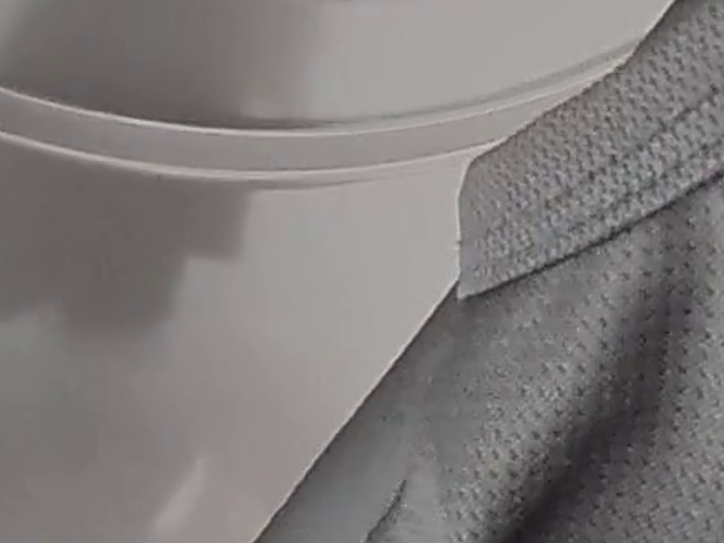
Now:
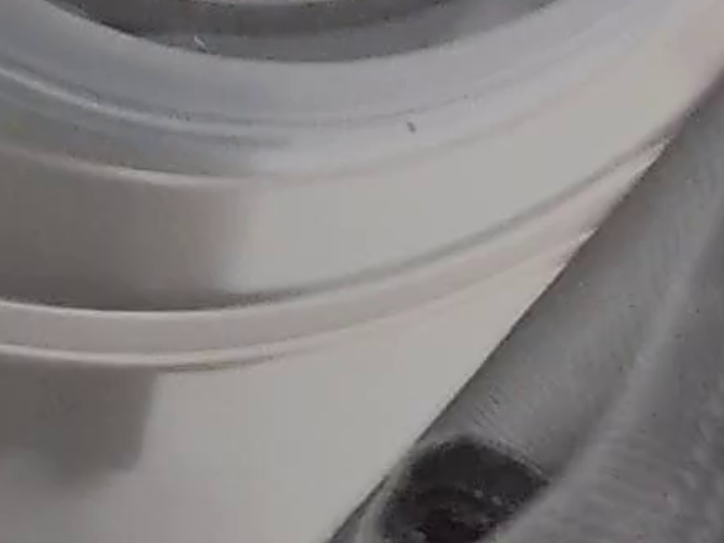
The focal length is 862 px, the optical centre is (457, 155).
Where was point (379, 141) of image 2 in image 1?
out of view
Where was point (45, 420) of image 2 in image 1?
[138, 241]
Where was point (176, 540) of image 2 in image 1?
[256, 381]
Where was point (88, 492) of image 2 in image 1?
[193, 319]
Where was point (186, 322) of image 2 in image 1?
[277, 140]
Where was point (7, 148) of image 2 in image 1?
out of view
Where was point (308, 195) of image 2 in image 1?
[397, 10]
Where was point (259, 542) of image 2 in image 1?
[339, 388]
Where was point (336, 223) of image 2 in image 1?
[425, 43]
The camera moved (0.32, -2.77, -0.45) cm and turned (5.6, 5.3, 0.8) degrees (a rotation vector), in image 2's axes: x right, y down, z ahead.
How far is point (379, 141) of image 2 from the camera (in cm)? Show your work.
Match in image 1: out of view, so can't triangulate
Estimated depth ≈ 23.7 cm
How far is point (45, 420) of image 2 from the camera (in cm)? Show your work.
Match in image 1: (138, 241)
Lens distortion: too large to triangulate
Estimated depth ≈ 22.5 cm
